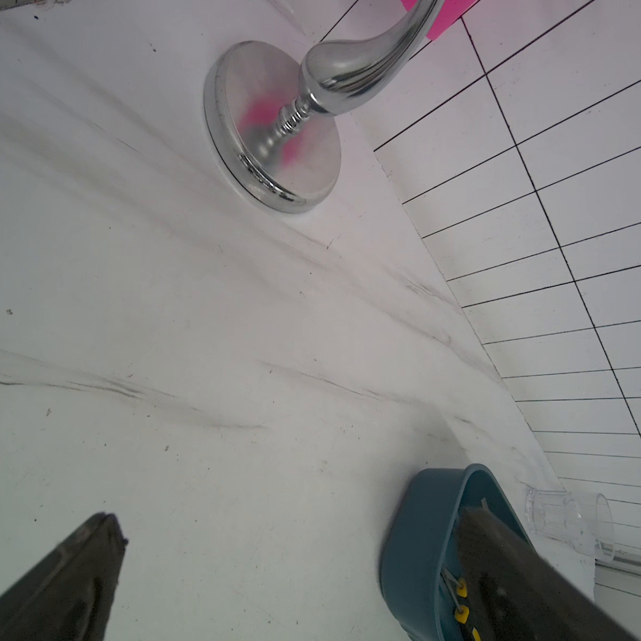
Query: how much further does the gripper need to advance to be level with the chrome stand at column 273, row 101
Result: 32 centimeters
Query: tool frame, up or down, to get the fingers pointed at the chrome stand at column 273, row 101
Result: up
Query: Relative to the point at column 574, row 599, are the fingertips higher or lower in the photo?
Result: higher
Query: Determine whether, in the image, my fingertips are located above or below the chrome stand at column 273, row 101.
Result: below
